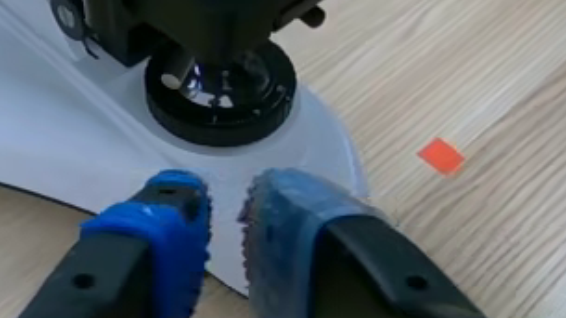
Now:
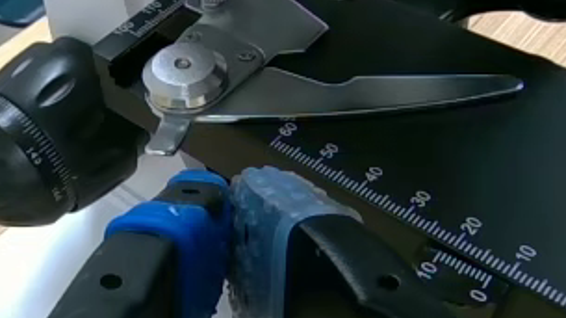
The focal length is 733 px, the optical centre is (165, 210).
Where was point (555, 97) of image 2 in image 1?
out of view
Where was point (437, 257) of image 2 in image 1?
out of view
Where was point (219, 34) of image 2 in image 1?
out of view
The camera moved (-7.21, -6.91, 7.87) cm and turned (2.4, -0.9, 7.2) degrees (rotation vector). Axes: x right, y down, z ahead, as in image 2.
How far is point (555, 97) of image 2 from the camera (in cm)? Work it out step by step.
In image 1: out of view, so can't triangulate
Depth: about 14.2 cm
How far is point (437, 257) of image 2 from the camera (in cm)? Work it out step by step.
In image 1: out of view, so can't triangulate
Depth: about 12.6 cm
